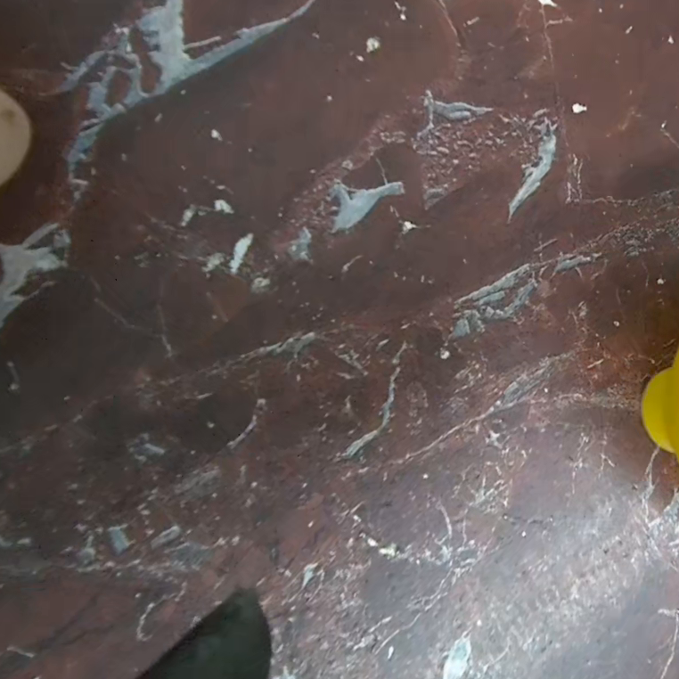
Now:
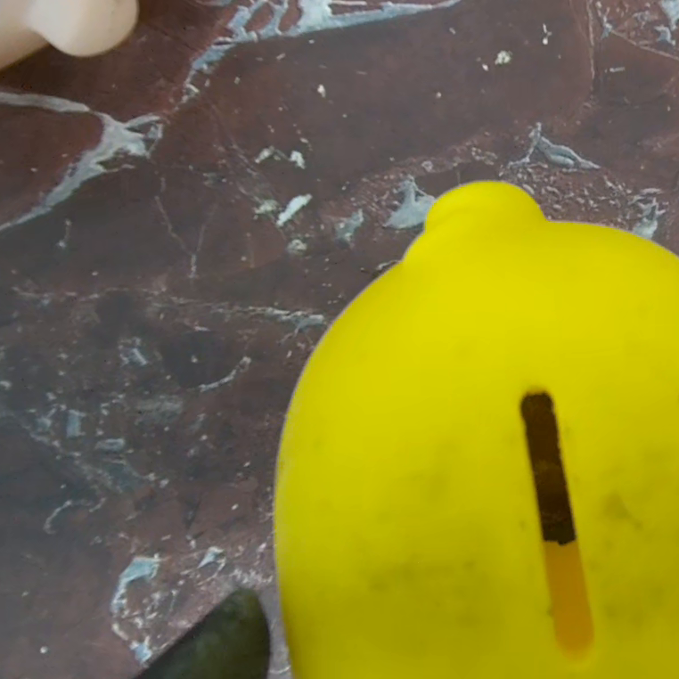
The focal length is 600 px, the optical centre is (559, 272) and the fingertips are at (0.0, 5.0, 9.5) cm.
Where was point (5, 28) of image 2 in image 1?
out of view
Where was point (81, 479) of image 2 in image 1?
[153, 580]
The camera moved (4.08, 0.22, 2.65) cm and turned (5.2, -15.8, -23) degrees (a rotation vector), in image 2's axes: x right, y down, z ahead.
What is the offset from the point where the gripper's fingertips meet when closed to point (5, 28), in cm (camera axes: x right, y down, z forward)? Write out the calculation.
Match in image 1: out of view, so can't triangulate
Depth ~ 14.7 cm
Right of the camera ~ -13.6 cm
Down from the camera ~ -5.6 cm
From the fingertips = (right, down, depth) - fingertips = (-13.6, -5.6, 14.7) - (0.0, 5.0, 9.5) = (-13.6, -10.6, 5.2) cm
Between the fingers? no
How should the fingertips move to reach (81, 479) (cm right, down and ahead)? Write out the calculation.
Match in image 1: (153, 580)
Lens distortion: small
Corrected for the turn = (153, 580) rotated by (-5.2, 15.8, 23) degrees = (265, 462)
Shift in x = 265 - 81 = 184 px
Pixels from centre = 265 - 559 = -294 px
Depth = (focal length * move right - pixels from centre * move ahead) / shift = (600 * 4.08 - (-294) * 2.65) / 184 = (2448 - (-779.1)) / 184 = 3227.1 / 184 = 17.5 cm
Right of the camera ~ -14.0 cm
Down from the camera ~ 5.7 cm
From the fingertips = (right, down, depth) - fingertips = (-14.0, 5.7, 17.5) - (0.0, 5.0, 9.5) = (-14.0, 0.7, 8.0) cm
Between the fingers? no
